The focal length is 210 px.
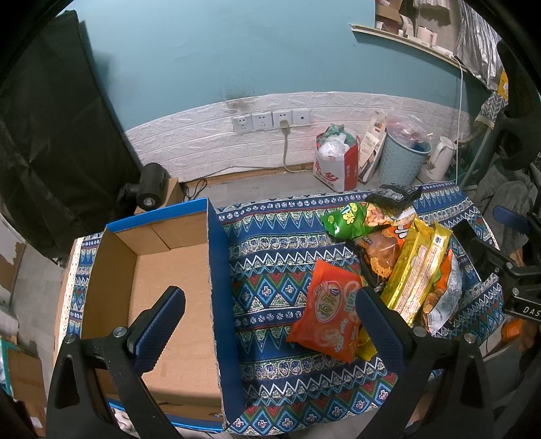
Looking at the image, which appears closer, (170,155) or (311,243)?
(311,243)

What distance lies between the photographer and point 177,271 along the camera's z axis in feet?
1.19

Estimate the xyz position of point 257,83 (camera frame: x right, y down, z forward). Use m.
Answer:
(-0.044, -0.564, 0.667)

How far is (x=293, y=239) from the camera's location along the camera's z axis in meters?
0.37

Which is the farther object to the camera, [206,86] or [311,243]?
[206,86]

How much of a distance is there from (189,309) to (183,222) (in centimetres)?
15.2

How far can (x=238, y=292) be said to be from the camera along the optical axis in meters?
0.32

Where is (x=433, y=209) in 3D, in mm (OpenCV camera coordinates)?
(398, -43, 387)

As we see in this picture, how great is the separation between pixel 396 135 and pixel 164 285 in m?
0.97

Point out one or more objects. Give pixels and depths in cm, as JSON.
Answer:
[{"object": "white kettle", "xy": [438, 158], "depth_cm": 82.4}, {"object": "black packet", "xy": [394, 194], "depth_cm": 33.7}, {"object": "green bag", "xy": [351, 220], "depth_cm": 33.2}, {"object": "orange-red packet", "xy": [329, 314], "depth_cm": 26.8}, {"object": "patterned cloth", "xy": [270, 250], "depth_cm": 35.1}, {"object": "blue bin", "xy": [402, 158], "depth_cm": 74.7}]

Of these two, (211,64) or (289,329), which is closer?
(289,329)

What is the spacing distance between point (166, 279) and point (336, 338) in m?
0.31

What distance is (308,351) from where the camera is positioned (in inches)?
10.10

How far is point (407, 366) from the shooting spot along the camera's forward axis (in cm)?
4.8

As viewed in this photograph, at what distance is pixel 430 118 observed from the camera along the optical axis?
762 mm

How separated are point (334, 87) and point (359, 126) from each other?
24.2 centimetres

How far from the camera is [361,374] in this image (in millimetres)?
224

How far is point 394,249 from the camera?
0.943 feet
